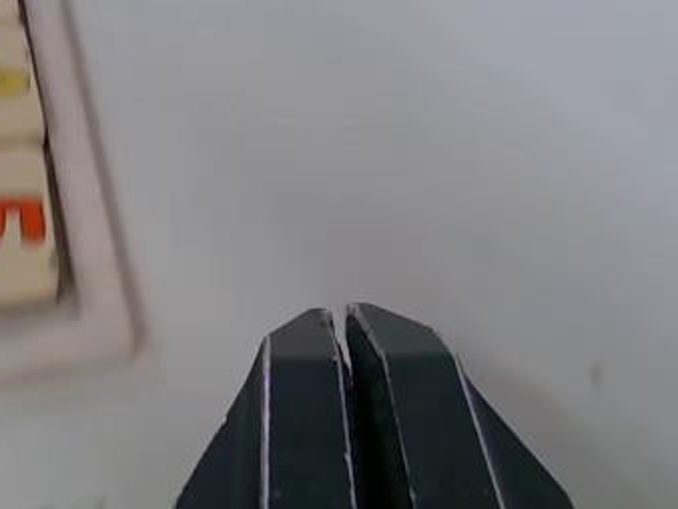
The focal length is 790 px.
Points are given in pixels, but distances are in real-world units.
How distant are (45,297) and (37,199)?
2.2 cm

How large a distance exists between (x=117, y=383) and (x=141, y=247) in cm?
2.8

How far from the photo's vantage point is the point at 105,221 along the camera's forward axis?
0.481ft

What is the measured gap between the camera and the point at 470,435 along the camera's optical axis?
7.1cm

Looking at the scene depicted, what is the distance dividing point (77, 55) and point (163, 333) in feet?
0.245

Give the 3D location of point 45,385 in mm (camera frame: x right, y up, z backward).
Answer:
(-48, -22, -126)

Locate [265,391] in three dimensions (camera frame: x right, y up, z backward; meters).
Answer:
(-0.007, -0.013, -0.073)

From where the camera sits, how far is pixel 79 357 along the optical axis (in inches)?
5.07

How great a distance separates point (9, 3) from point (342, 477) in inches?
5.94

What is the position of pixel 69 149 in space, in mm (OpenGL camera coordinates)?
(-54, 21, -155)

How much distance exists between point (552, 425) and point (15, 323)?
0.301ft

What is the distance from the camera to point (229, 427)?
0.238 ft

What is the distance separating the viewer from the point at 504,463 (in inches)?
2.73

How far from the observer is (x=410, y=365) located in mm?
77

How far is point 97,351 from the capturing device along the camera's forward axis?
0.130 metres

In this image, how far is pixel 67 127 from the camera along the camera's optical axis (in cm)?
15.9

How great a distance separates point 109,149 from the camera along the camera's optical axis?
0.158 metres

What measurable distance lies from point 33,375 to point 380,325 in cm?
6.8
